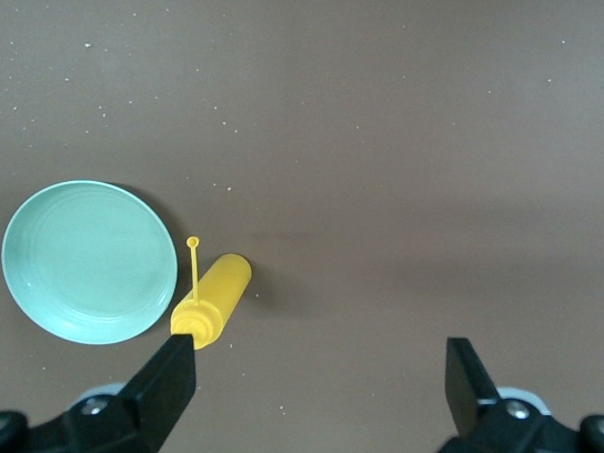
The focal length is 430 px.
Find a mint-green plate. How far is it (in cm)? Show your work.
Location: (89, 260)
Edge pixels: (2, 262), (175, 262)
Size in pixels = 175 - 2 = 173 px
Real size ≈ 19.7 cm
Depth = focal length × real size / size in pixels = 430 × 19.7 / 173 = 49.0 cm
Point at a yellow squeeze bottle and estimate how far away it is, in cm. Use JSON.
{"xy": [200, 316], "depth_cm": 37.3}
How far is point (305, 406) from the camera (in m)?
0.560
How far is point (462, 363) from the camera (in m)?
0.127
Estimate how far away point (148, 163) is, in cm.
50.3
